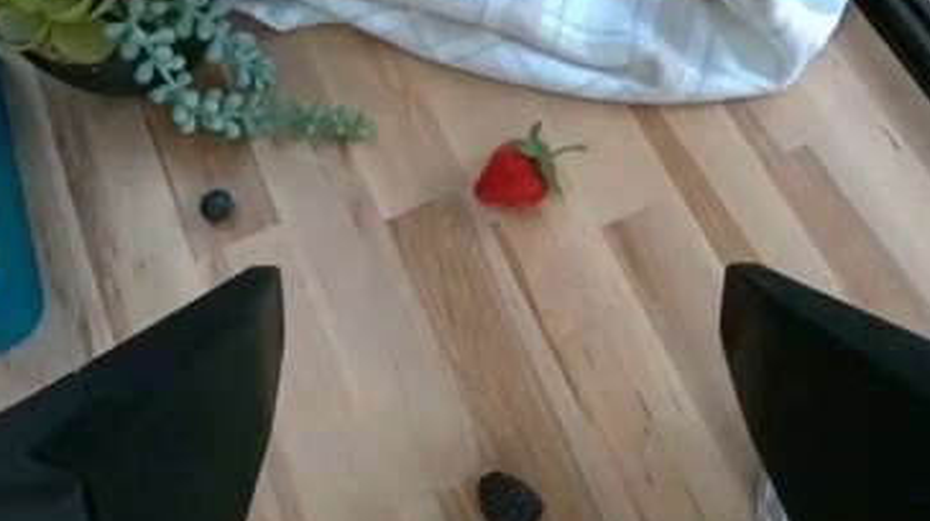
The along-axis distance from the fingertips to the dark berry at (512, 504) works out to 164 mm.
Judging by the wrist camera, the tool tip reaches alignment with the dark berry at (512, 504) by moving down.
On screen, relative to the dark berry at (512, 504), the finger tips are higher.
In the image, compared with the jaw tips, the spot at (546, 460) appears lower.
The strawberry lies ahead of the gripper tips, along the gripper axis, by 253 mm.
